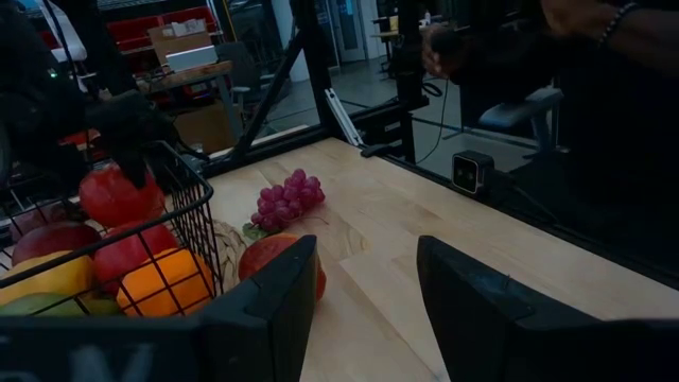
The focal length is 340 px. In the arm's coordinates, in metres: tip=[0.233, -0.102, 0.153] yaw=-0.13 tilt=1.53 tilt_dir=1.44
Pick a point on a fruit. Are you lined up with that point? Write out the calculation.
Fruit: pixel (117, 205)
Where the gripper would land if it went straight down: below the picture
Gap right in the picture ≈ -0.279 m
Gap up in the picture ≈ 0.259 m
Picture right, in the arm's axes = (cos(yaw), sin(yaw)) = (cos(-0.13), sin(-0.13)) = (0.992, -0.130)
Picture up, in the arm's axes = (-sin(yaw), cos(yaw)) = (0.130, 0.992)
Move = gap right * picture right + gap up * picture up = -0.279 * (0.992, -0.130) + 0.259 * (0.130, 0.992) = (-0.243, 0.293) m
New position = tip + move = (0.233, -0.102) + (-0.243, 0.293) = (-0.010, 0.191) m
Length of the move = sqrt((-0.243)^2 + 0.293^2) = 0.381 m
Lined up (within 0.02 m)? 0.381 >= 0.02, so no
